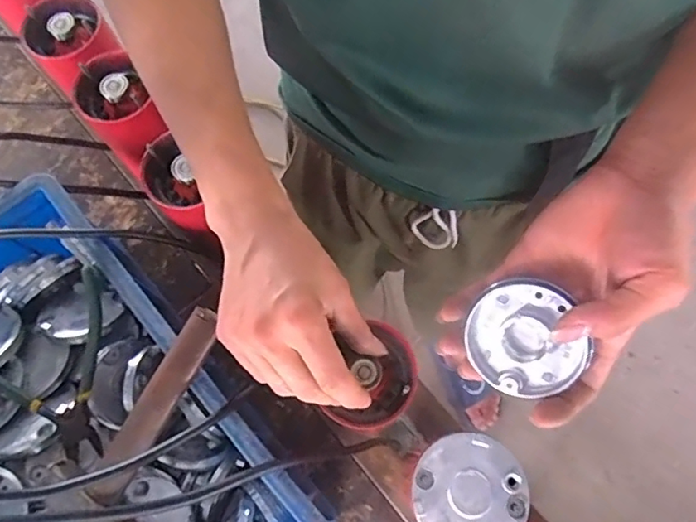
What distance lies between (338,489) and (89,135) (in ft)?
1.651

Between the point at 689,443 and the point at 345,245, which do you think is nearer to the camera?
the point at 345,245

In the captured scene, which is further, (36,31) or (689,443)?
(689,443)

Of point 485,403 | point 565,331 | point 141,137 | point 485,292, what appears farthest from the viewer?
point 485,403

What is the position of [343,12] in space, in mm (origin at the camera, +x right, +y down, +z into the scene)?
(-3, -148, 316)

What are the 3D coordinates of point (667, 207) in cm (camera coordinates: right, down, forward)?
(17.3, -2.9, 28.9)

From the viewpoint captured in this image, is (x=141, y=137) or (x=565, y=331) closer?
(x=565, y=331)

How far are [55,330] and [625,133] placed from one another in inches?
18.09

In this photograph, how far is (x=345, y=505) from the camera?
1.653 ft

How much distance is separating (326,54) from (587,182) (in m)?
0.196

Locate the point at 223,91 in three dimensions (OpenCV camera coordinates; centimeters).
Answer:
(-8.2, -11.2, 35.2)

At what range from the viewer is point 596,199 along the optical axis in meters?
0.308

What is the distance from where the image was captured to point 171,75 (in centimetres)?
36.0

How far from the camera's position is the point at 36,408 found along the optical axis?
416 mm

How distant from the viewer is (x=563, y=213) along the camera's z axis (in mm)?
319

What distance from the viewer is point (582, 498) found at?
1.250 m

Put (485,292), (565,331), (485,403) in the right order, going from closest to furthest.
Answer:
(565,331) → (485,292) → (485,403)

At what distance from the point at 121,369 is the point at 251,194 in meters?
0.214

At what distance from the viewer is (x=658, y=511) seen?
4.132 feet

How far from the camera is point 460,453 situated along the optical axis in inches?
14.05

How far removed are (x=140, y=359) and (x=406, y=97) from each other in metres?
0.291

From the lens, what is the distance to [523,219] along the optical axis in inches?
21.58

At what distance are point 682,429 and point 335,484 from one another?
1191 millimetres
